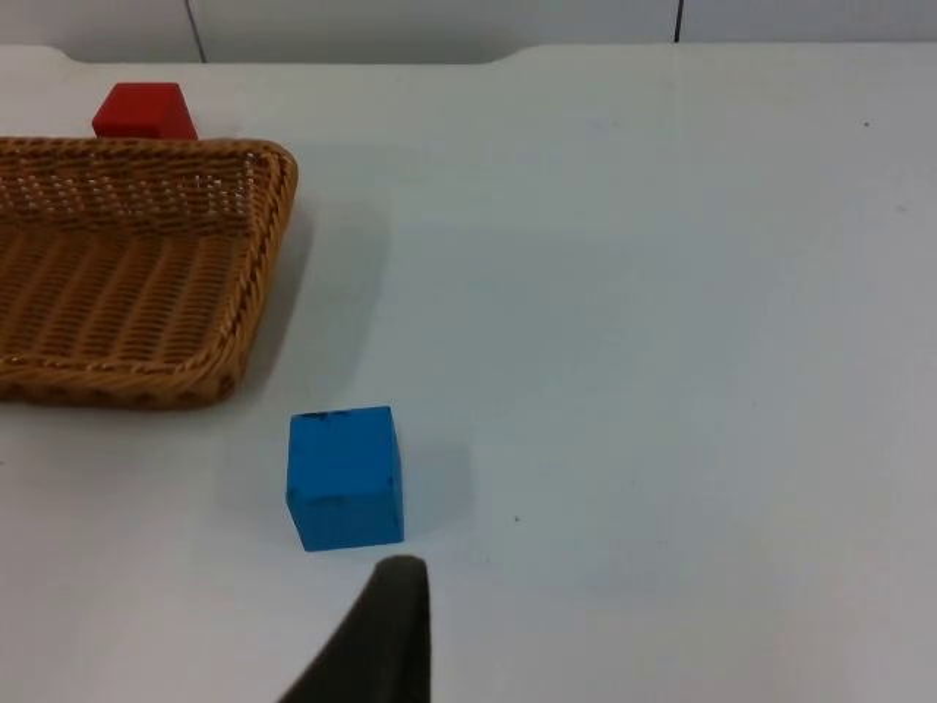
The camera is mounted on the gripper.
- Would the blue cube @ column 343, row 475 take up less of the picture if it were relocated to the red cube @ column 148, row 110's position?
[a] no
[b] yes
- [b] yes
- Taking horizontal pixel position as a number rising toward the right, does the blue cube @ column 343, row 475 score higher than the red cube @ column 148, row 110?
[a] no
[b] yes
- [b] yes
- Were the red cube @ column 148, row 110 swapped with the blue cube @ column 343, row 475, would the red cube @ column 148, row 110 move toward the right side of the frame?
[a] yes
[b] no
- [a] yes
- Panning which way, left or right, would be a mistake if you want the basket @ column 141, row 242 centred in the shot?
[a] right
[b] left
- [a] right
